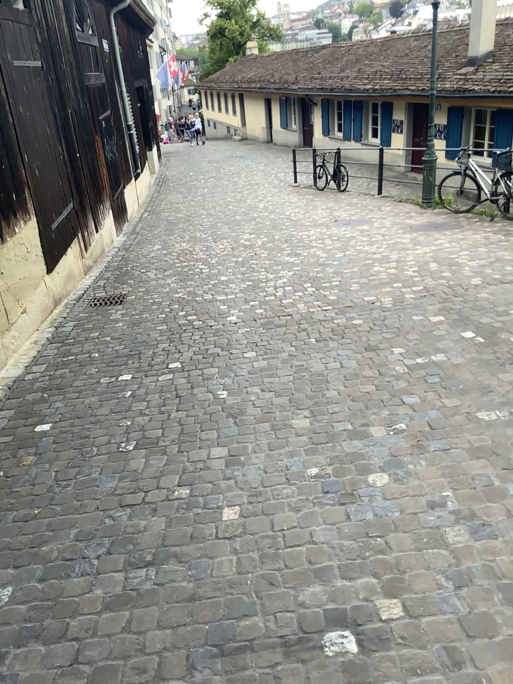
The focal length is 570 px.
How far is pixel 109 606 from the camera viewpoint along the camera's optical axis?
1.94 metres

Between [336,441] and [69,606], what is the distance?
1411 millimetres

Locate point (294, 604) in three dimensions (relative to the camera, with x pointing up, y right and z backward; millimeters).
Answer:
(-881, 126, -1854)

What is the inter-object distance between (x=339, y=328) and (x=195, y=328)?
1.22 meters

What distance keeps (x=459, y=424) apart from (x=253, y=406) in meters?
1.14

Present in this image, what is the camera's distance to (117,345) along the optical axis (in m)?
4.55

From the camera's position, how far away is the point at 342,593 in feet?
6.14

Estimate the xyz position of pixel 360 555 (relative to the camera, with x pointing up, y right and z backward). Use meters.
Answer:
(-0.79, 0.37, -2.02)

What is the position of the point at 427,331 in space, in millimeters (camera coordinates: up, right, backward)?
(23, 1225, -4031)

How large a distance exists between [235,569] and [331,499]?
52 centimetres

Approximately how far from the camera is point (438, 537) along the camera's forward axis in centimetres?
206

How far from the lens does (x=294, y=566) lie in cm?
201

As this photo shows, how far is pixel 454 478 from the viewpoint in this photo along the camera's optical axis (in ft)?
7.82

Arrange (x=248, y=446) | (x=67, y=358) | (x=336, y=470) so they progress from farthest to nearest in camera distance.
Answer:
(x=67, y=358), (x=248, y=446), (x=336, y=470)

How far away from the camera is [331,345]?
4.03 metres

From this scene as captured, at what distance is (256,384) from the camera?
3570mm

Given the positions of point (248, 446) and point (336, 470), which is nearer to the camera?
point (336, 470)

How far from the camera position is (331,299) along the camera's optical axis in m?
4.92

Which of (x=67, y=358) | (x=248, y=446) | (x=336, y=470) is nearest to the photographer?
(x=336, y=470)

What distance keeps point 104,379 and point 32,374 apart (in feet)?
2.18

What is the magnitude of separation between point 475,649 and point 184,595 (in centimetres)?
93

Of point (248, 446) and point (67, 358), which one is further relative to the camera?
point (67, 358)
